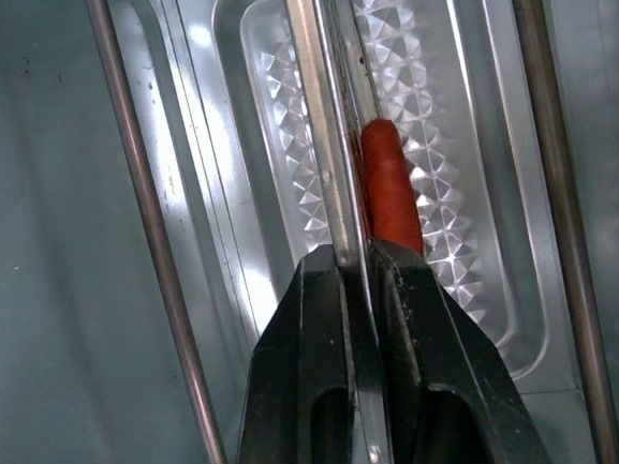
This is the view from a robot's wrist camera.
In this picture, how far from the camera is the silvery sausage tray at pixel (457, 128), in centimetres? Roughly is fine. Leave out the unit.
21
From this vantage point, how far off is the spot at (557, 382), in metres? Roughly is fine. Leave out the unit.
0.22
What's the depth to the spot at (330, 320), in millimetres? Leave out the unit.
65
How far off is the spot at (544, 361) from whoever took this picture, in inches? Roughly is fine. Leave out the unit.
9
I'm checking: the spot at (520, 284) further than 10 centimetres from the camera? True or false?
true
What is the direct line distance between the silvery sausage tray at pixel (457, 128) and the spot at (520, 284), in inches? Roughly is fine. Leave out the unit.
3
